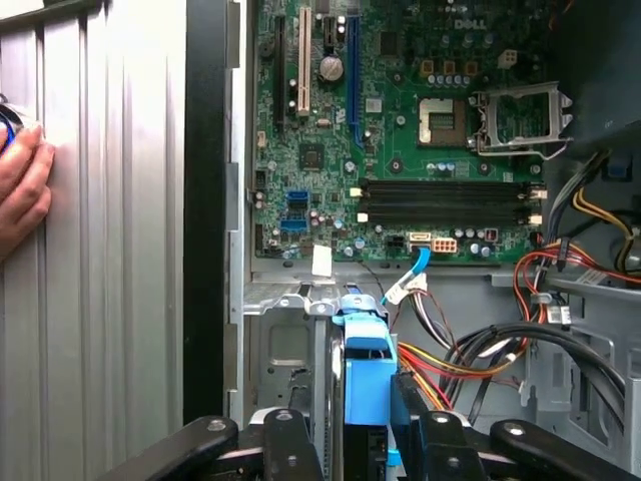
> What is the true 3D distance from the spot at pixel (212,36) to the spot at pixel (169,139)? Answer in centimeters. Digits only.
19.4
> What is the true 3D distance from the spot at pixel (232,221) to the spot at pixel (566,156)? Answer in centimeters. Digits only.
30.5
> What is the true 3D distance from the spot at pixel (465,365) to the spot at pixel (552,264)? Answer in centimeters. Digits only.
11.6
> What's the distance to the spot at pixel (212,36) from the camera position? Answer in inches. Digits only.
7.1
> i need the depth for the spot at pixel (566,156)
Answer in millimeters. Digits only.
341
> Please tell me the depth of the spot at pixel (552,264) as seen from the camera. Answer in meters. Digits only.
0.323
